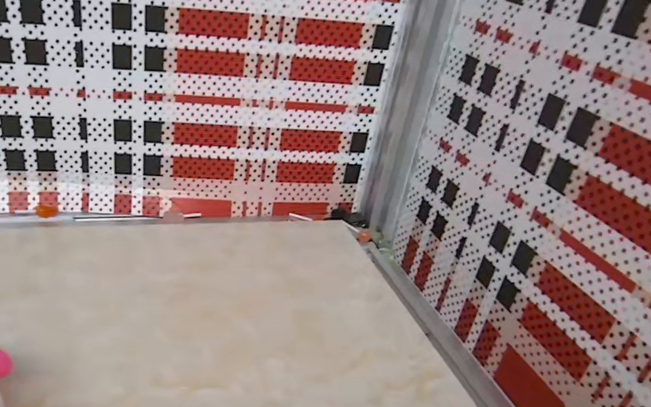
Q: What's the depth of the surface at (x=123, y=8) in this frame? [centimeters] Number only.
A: 49.9
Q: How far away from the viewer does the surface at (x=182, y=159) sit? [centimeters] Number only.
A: 57.4
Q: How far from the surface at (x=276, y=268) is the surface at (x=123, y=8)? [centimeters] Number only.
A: 26.8
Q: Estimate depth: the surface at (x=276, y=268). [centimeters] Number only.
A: 51.2
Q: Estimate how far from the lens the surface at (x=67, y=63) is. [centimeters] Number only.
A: 50.0
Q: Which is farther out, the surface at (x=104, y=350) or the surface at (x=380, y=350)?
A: surface at (x=380, y=350)
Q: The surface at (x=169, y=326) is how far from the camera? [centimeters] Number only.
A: 40.2
